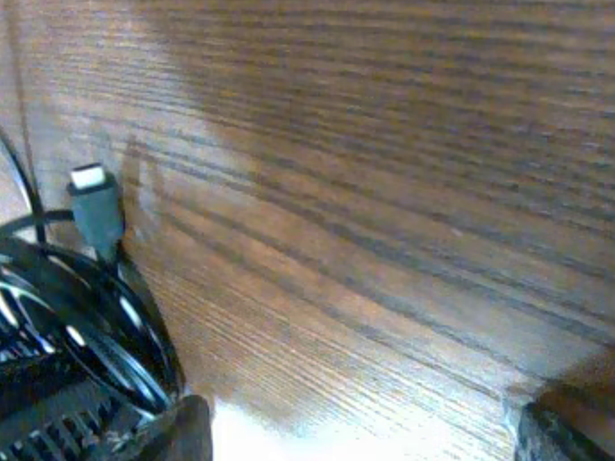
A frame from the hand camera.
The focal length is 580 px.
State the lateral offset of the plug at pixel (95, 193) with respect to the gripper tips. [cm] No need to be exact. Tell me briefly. Just about 8 cm to the left.
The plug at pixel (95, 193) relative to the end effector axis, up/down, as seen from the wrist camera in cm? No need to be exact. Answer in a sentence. It's 1 cm up.
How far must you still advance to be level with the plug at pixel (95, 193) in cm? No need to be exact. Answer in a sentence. It's 8 cm.
